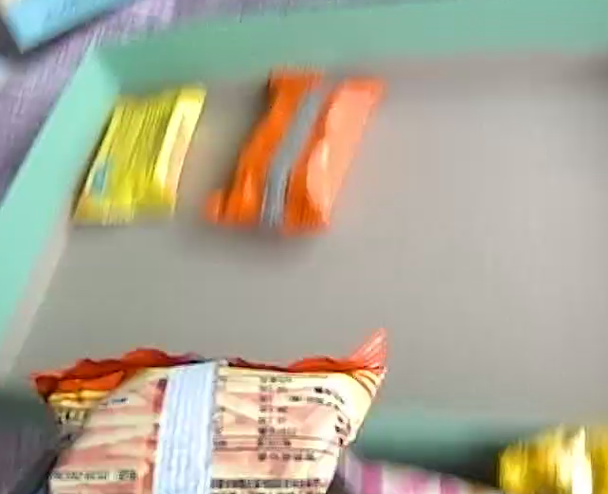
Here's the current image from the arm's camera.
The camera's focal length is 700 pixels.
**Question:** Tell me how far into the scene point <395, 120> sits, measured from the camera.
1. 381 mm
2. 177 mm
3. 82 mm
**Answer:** 1. 381 mm

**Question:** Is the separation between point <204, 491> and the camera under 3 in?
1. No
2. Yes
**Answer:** 1. No

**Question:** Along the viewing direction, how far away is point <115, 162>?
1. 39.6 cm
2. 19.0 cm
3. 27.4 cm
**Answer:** 1. 39.6 cm

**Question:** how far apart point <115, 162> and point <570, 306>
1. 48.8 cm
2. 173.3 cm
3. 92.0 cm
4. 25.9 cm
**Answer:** 4. 25.9 cm

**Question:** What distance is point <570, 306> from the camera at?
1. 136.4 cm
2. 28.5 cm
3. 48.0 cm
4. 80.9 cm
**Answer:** 2. 28.5 cm

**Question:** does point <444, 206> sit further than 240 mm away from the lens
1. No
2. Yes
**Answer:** 2. Yes

